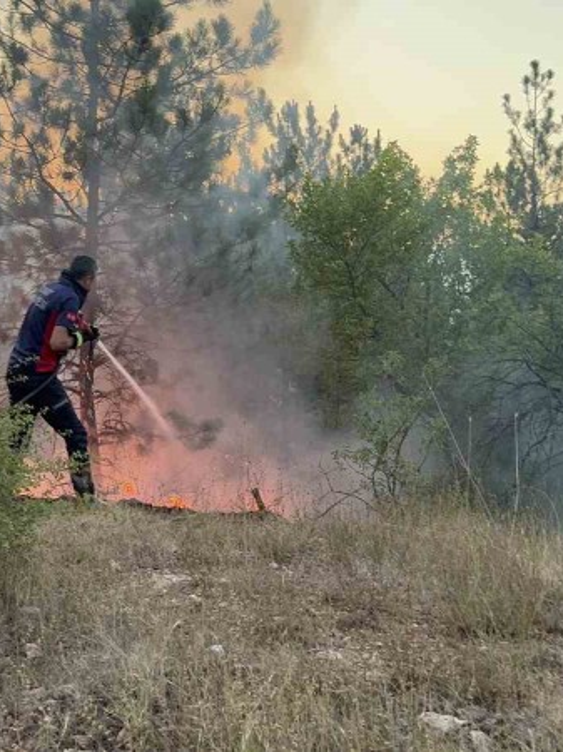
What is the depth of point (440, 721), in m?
2.64
